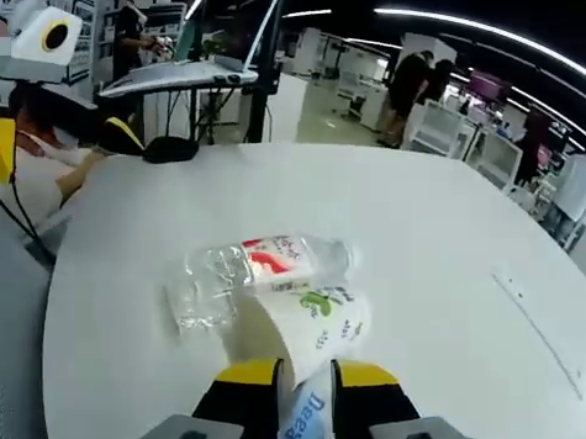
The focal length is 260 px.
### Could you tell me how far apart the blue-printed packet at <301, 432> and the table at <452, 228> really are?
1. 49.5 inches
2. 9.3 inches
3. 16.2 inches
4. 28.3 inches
3.

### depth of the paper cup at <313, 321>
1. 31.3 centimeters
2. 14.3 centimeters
2.

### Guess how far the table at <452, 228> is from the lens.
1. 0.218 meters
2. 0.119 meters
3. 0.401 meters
3.

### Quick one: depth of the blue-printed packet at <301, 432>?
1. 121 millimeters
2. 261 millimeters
1.

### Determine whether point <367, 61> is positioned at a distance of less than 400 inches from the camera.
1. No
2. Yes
2.

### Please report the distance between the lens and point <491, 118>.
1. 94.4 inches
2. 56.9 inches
1.

